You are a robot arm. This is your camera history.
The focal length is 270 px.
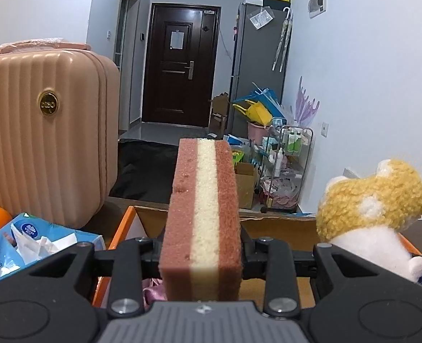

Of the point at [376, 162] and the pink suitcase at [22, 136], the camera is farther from the point at [376, 162].
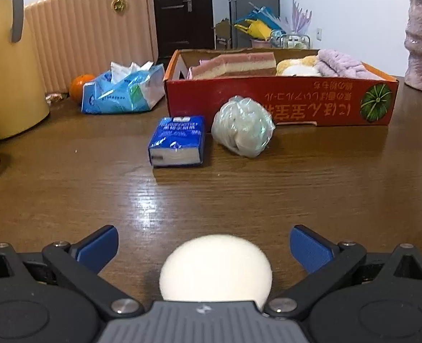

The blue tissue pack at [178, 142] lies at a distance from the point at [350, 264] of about 0.2 m.
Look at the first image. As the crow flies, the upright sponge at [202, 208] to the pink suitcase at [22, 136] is 0.3 m.
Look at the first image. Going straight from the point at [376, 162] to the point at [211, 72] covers 3.7 m.
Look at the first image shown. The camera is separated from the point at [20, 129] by 0.3 m.
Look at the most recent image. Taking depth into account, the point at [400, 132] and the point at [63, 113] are 0.6 m apart.
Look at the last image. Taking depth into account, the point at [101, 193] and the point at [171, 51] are 4.9 m apart.
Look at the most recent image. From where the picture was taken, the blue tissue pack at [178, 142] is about 0.3 m away.
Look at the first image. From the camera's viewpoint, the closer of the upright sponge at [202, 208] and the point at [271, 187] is the upright sponge at [202, 208].
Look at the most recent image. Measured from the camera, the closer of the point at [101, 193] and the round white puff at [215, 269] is the round white puff at [215, 269].
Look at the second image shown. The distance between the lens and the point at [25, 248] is 0.2 m.
